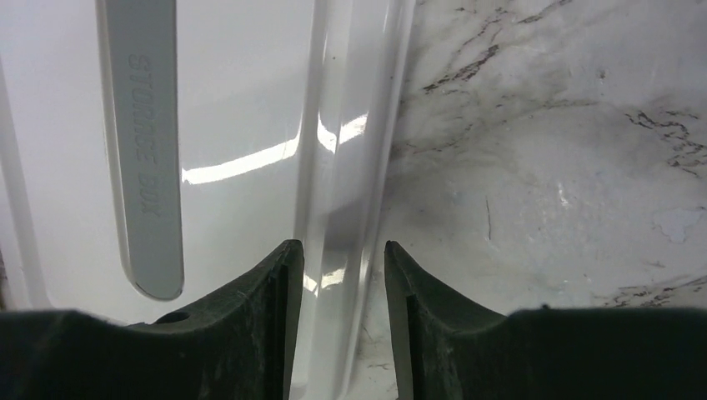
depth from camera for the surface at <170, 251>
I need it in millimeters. approximately 192mm
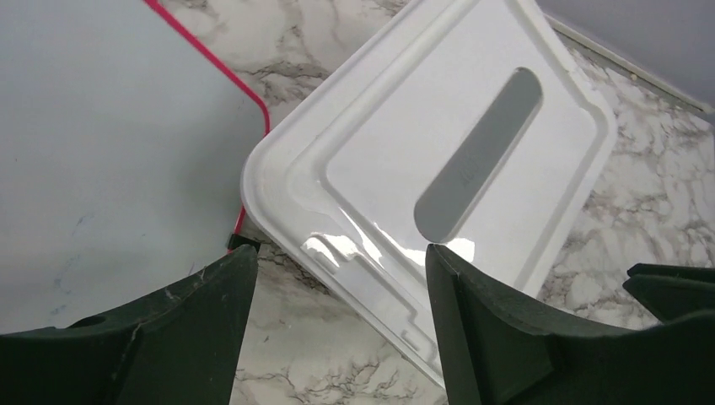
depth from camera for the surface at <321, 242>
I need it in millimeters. approximately 202mm
